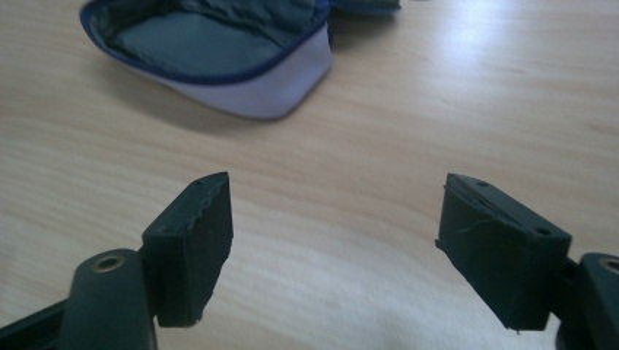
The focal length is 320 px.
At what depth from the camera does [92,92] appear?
0.882ft

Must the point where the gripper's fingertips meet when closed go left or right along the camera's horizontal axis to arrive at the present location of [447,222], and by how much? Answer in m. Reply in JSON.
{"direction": "right", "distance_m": 0.033}

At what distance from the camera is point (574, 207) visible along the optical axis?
169 millimetres

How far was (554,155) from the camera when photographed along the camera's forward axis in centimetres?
19.2

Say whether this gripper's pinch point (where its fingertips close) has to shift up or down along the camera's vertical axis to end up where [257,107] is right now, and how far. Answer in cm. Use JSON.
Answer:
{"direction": "up", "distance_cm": 5.2}

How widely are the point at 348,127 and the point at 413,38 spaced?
0.423ft

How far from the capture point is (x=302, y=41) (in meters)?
0.21

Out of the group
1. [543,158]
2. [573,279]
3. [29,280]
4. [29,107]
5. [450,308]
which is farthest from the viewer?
[29,107]

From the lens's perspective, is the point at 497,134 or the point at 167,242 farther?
the point at 497,134

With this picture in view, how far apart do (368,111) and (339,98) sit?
2.6 cm

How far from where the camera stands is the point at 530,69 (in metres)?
0.24

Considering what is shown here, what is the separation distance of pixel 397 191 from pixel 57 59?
0.35 m

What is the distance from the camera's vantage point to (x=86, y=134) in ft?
0.77

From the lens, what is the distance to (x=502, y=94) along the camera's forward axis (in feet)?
0.75

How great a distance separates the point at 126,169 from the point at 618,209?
289 millimetres

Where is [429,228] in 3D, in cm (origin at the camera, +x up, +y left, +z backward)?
(-2.9, -6.4, -16.8)

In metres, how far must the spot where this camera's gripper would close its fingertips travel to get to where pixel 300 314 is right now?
0.07

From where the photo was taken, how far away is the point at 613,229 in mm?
160

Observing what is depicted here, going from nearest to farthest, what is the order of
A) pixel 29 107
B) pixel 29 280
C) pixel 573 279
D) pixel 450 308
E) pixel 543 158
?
pixel 573 279 < pixel 450 308 < pixel 29 280 < pixel 543 158 < pixel 29 107

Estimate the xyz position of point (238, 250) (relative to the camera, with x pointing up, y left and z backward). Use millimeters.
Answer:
(-40, 37, -168)

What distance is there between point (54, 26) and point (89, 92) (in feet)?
0.54

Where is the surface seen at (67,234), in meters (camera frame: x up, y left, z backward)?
(-0.034, 0.139, -0.182)

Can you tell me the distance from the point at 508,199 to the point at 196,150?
188 mm

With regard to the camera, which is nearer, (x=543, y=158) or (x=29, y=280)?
(x=29, y=280)

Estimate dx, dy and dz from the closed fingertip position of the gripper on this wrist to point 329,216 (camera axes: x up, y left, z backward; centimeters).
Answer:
(-1.7, -0.2, -6.5)

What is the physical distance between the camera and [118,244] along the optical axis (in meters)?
0.17

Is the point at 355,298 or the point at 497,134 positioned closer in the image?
the point at 355,298
